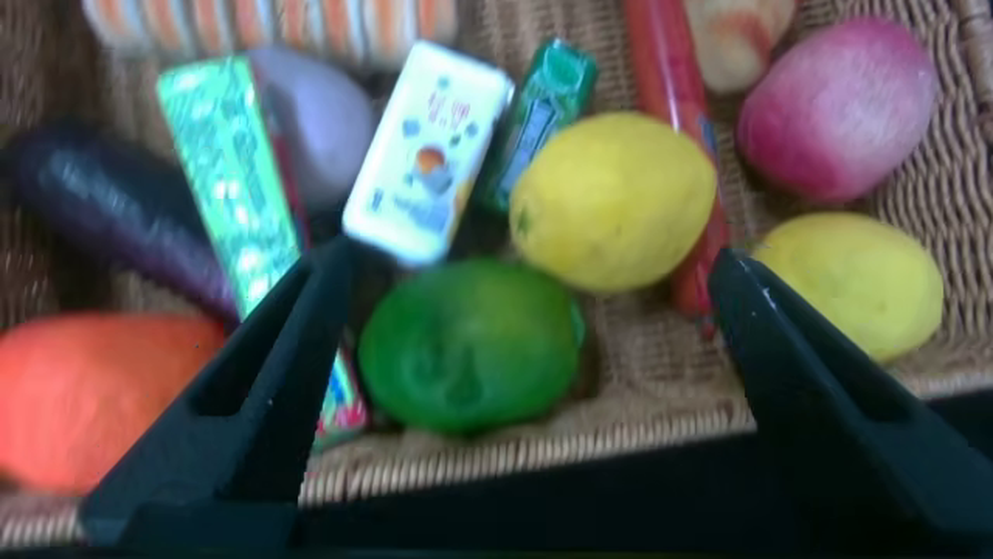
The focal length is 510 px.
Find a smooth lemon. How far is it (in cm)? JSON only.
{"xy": [613, 197], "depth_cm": 16.8}
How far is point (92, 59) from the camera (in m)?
0.225
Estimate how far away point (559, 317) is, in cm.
17.7
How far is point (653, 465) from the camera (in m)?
0.232
